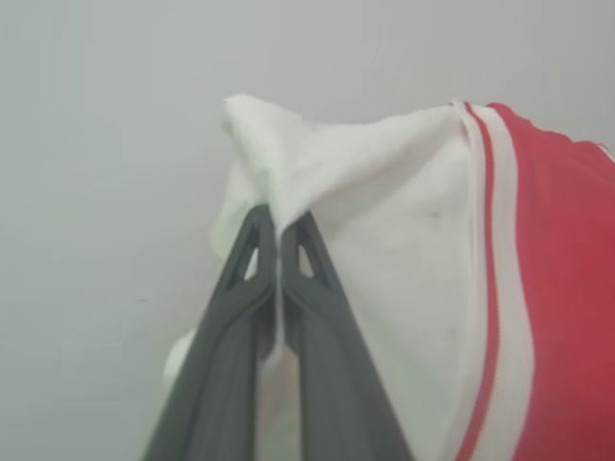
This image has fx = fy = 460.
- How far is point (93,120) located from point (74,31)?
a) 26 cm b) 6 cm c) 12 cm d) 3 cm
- b
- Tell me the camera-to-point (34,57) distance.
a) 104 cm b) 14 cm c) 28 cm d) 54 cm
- c
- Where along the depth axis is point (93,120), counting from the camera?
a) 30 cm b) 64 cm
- a
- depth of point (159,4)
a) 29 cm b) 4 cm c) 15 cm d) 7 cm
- a
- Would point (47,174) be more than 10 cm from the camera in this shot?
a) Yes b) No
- a
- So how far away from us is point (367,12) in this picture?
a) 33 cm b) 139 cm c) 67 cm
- a
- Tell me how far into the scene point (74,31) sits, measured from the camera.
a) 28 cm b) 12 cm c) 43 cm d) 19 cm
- a
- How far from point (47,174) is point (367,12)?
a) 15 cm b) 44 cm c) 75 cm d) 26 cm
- d
